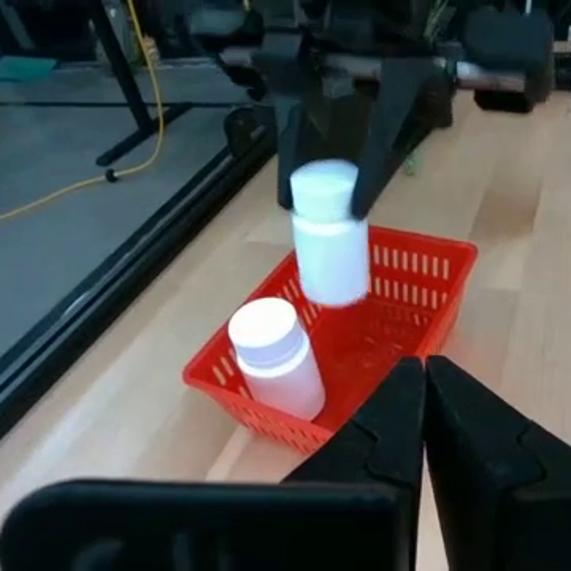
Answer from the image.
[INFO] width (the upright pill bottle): 0.038 meters
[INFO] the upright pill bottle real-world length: 0.076 meters
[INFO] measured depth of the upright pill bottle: 0.256 meters
